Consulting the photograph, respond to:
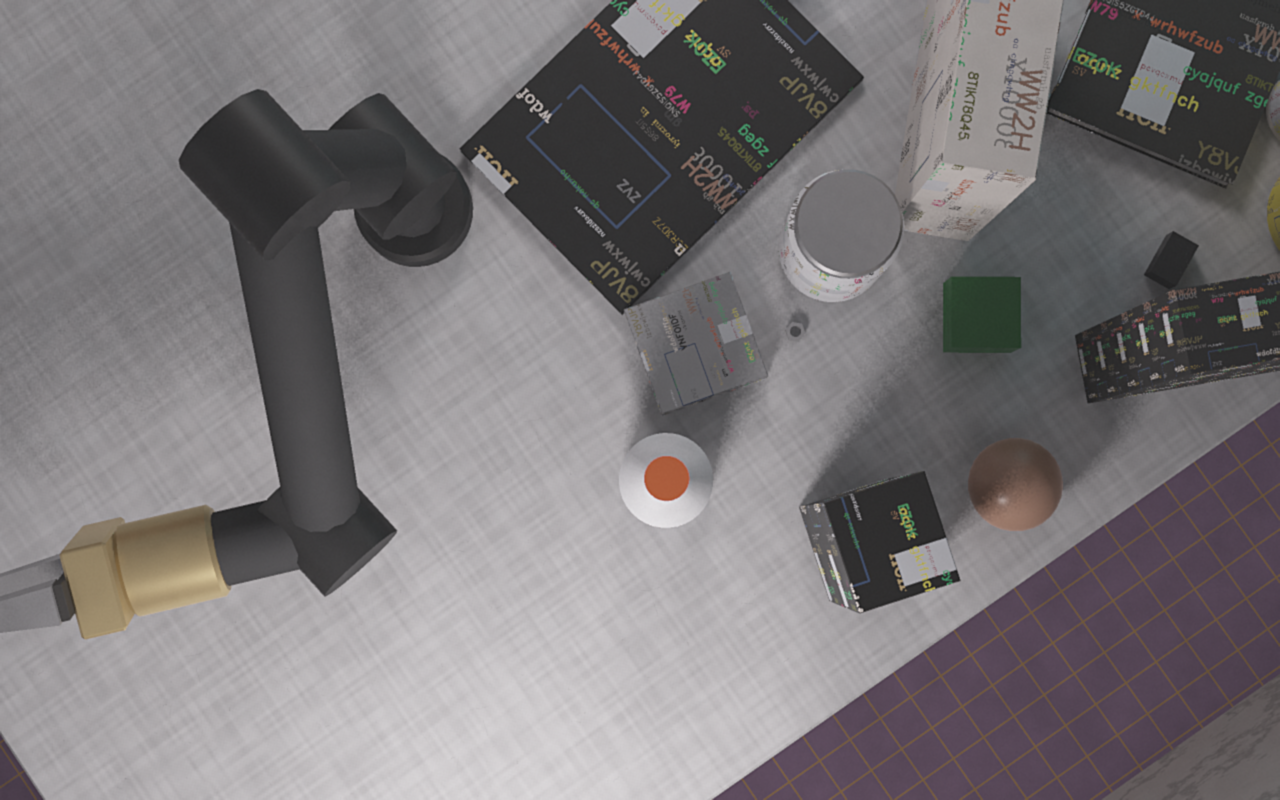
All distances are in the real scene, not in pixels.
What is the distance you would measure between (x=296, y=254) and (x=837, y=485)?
1.624ft

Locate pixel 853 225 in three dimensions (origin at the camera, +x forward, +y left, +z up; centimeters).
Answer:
(132.8, -14.3, 11.7)

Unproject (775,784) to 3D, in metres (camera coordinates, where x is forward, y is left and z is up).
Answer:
(2.140, -0.147, -0.416)

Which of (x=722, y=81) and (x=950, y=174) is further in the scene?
(x=722, y=81)

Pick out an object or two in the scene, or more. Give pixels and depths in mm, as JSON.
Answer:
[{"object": "jar", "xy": [841, 235], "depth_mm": 1328}, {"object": "block", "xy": [981, 314], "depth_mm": 1412}]

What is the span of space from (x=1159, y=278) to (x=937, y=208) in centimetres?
20.2

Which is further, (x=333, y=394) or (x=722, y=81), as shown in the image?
(x=722, y=81)

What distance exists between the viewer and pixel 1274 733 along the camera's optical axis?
77.01 inches

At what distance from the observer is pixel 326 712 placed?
56.60 inches

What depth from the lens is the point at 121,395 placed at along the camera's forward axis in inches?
57.23

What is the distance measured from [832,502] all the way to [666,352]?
23.8 centimetres

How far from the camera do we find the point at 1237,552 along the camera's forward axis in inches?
84.77

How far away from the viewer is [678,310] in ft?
4.685

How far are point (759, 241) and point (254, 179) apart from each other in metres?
0.490

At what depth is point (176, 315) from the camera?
145.7cm

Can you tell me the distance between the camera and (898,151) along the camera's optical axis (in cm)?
146.2

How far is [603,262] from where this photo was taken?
144.7 cm
